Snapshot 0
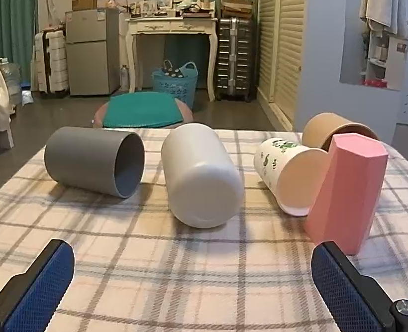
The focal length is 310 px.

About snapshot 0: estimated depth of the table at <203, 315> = 195 millimetres
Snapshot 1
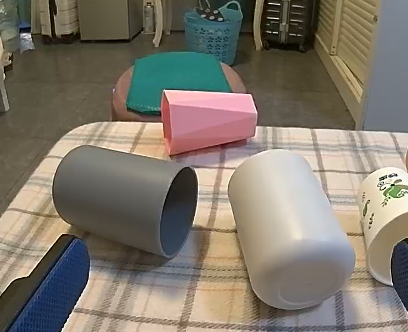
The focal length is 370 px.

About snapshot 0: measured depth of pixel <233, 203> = 269 millimetres
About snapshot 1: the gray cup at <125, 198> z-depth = 254 millimetres
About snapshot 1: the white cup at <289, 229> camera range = 214 millimetres
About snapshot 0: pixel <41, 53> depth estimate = 2443 millimetres
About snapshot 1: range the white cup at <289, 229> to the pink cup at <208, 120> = 195 millimetres
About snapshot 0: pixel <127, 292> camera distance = 210 millimetres
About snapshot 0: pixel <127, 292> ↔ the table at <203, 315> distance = 60 millimetres
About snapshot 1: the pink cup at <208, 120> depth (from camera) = 384 millimetres
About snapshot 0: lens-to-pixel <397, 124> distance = 1465 millimetres
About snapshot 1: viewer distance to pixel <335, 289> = 222 millimetres
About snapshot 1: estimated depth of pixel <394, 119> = 1400 millimetres
